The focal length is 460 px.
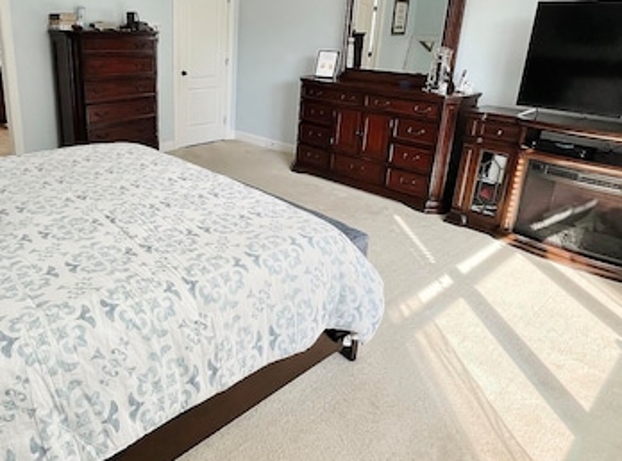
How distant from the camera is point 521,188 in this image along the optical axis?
140 inches

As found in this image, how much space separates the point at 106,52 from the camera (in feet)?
11.9

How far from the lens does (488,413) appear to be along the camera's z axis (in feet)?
6.99

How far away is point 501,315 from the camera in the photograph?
2777 millimetres

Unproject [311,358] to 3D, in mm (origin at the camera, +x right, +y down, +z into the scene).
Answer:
(-31, 528, 2098)

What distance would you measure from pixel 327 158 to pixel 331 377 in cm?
269

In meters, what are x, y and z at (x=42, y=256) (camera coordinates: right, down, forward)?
(-0.90, 0.09, 1.41)

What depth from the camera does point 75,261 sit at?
141 centimetres

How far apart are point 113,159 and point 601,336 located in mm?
2664

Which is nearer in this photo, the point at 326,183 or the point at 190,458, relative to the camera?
the point at 190,458

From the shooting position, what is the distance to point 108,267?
1405mm

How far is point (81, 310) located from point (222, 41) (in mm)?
4762

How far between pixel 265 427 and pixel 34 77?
3.61 meters

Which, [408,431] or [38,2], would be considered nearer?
[408,431]

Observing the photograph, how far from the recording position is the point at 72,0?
12.1 ft

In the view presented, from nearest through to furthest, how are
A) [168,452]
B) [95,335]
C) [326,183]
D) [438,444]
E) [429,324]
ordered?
[95,335] → [168,452] → [438,444] → [429,324] → [326,183]

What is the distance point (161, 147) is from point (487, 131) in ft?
10.7

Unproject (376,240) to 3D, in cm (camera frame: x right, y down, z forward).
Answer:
(40, 4, 346)

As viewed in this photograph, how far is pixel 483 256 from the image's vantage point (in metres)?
3.42

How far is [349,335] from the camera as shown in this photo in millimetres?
2139

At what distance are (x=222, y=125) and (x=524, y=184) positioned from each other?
3.49 metres

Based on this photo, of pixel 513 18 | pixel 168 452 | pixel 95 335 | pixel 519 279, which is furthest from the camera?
pixel 513 18

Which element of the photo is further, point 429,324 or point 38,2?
point 38,2
